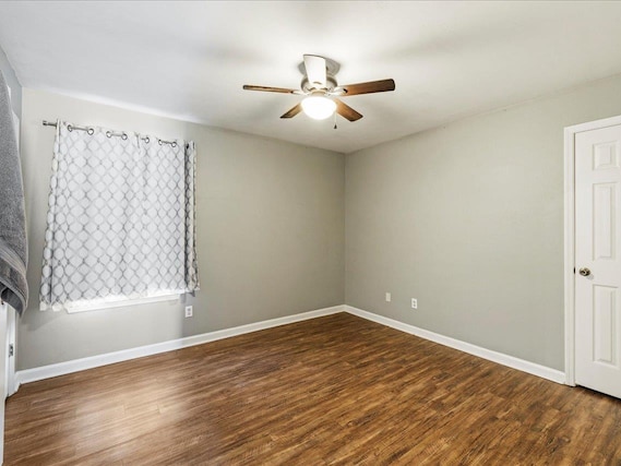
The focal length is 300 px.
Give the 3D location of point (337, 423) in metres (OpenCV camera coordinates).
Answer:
(0.18, 1.29, 2.03)

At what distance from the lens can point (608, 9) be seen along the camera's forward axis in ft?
5.44

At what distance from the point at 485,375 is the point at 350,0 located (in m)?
3.08

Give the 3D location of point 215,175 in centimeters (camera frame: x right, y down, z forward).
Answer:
(-114, -70, 363)

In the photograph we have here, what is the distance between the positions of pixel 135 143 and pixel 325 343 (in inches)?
116

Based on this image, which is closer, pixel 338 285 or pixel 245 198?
pixel 245 198

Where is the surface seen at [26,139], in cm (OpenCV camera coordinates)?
(-246, -81, 263)

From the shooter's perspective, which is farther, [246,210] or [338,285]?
[338,285]

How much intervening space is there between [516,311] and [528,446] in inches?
53.5

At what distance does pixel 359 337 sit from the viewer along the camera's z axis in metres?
3.65

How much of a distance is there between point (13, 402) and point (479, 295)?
4165 millimetres

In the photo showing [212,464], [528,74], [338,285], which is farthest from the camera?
[338,285]

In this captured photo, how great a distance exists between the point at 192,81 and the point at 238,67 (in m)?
0.49

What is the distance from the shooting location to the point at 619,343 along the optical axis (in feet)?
7.53

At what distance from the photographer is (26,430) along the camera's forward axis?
1.98 metres

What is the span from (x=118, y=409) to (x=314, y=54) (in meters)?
2.93

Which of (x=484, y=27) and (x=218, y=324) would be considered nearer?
(x=484, y=27)

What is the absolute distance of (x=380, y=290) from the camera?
4.23m

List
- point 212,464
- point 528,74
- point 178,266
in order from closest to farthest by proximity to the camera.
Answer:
point 212,464, point 528,74, point 178,266

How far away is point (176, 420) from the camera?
2084mm

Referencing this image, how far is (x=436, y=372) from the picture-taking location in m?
2.76

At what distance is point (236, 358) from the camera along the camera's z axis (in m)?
3.09

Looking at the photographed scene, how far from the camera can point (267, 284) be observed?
13.3 feet
